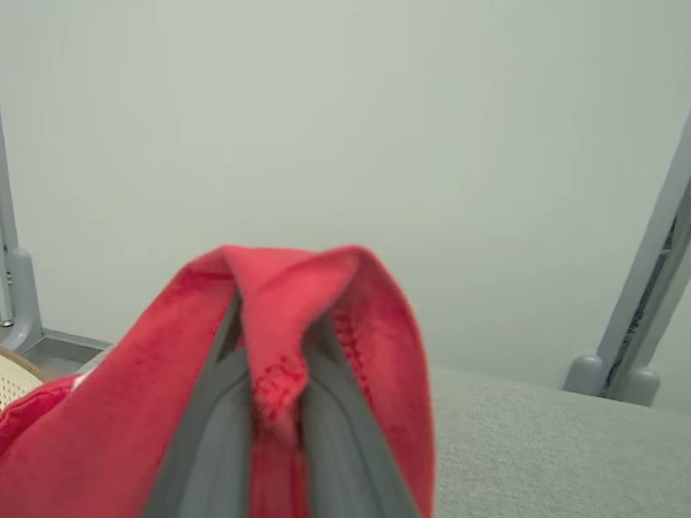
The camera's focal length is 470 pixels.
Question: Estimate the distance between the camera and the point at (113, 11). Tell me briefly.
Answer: Maybe 62.5 cm.

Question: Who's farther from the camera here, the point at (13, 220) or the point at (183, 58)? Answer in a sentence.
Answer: The point at (13, 220) is more distant.

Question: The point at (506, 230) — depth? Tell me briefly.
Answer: 68.7 cm.

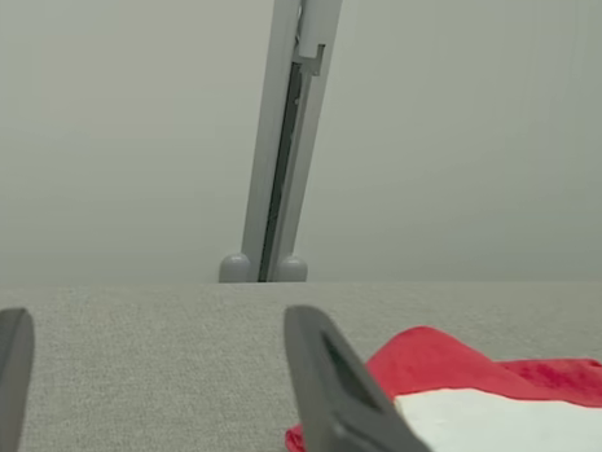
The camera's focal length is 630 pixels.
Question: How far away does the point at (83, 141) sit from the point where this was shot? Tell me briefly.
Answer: Roughly 71.4 cm.

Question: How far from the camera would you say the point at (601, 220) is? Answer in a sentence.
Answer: I'd estimate 96.9 cm.

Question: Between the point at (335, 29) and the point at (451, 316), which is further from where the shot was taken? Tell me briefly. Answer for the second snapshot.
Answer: the point at (335, 29)

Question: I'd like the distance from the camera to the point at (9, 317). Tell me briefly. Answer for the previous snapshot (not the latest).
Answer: Roughly 93.9 cm.

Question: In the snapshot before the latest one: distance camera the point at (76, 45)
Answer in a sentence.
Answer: The camera is 64.6 cm from the point at (76, 45).

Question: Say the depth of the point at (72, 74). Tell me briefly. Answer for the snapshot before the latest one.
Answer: Depth: 66.3 cm.

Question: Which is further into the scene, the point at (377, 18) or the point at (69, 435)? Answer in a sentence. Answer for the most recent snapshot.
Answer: The point at (377, 18) is the more distant one.

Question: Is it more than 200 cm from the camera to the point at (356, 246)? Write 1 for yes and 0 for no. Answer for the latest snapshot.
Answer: 0

